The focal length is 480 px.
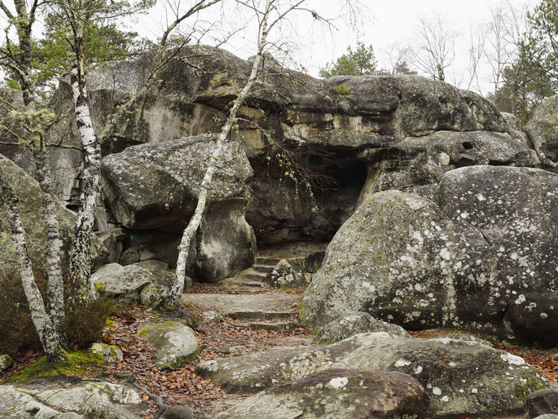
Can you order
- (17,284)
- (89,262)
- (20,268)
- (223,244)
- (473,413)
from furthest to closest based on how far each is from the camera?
1. (223,244)
2. (89,262)
3. (17,284)
4. (20,268)
5. (473,413)

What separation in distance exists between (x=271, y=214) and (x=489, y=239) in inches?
480

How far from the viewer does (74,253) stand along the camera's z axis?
8.37m

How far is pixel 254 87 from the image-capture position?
1757cm

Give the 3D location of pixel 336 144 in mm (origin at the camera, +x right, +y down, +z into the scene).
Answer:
(2356, -2629, 19275)

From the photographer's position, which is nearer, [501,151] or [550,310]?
[550,310]

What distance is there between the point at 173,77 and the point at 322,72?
16.9m

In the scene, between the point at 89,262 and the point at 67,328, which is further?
the point at 89,262

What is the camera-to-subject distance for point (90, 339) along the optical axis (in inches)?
266

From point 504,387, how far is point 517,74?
90.3ft

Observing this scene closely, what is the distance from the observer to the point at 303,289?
1582cm

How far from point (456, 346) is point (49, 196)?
5.53 metres

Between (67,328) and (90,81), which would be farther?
(90,81)

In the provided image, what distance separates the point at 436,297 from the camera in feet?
30.1

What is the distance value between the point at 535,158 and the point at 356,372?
728 inches

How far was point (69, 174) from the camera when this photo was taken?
66.2ft

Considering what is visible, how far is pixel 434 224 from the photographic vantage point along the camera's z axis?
9849 mm

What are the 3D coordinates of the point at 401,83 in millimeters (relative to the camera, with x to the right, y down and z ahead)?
(5005, -5148, 19327)

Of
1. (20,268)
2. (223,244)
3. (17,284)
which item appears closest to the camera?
(20,268)

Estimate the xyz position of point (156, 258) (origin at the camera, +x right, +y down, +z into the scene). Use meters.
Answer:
(-4.10, 1.63, 16.16)

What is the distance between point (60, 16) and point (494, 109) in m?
17.8

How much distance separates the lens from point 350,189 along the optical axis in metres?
22.3

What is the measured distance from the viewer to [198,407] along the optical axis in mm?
5609
